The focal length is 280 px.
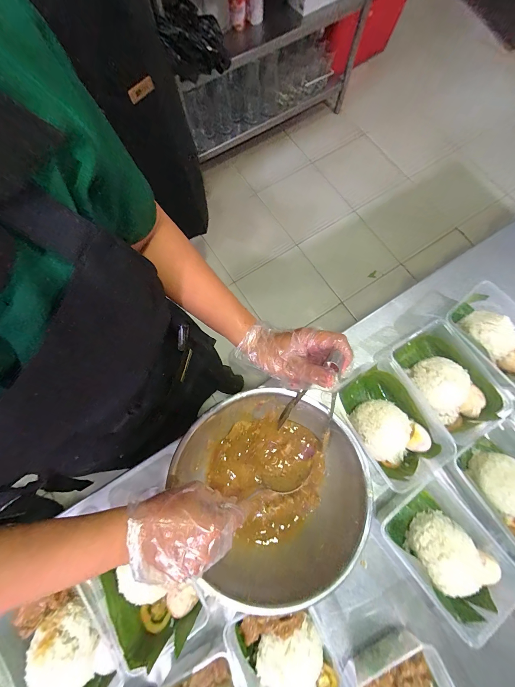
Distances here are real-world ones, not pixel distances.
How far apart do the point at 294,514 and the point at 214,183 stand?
6.227 ft

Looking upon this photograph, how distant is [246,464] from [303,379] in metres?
0.195

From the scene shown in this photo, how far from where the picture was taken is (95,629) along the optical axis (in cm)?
35.6

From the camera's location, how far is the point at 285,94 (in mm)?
1558

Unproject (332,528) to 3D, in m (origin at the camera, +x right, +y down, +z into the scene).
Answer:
(0.102, 0.251, 0.374)

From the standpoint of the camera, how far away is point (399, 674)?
34.6 cm

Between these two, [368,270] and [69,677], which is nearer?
[69,677]

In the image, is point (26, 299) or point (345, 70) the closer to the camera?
point (26, 299)

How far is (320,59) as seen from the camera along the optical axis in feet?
5.006

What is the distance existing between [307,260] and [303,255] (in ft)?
0.122

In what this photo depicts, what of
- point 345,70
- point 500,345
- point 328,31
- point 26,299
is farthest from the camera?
point 345,70

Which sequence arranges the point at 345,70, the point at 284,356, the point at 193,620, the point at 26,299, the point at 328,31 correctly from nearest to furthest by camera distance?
1. the point at 26,299
2. the point at 284,356
3. the point at 193,620
4. the point at 328,31
5. the point at 345,70

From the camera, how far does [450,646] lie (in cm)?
37.8

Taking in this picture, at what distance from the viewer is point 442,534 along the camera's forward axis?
37.6 cm

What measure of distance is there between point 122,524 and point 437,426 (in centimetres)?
42.6

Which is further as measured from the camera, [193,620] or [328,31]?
[328,31]

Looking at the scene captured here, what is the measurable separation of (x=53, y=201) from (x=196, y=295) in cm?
19.0

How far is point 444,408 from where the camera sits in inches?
16.90

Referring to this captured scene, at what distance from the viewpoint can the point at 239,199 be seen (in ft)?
5.724

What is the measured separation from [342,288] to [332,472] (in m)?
1.381

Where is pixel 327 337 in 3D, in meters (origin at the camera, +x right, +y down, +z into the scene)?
(0.077, -0.006, 0.301)

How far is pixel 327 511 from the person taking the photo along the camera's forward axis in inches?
15.42

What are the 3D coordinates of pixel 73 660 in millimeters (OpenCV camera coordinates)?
(-226, 390, 339)
